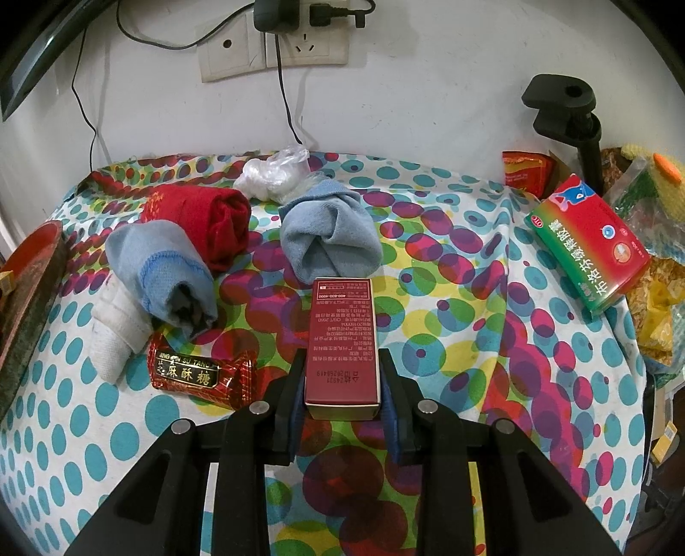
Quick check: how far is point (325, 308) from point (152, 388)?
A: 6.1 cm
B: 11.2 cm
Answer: B
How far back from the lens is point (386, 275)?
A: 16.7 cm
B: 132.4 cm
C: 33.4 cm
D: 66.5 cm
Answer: A
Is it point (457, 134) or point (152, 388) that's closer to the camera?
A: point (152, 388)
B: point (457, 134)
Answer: A
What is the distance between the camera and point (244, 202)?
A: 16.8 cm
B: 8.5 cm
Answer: A
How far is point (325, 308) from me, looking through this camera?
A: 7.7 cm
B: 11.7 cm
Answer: B
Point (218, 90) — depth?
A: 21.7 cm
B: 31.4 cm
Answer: A
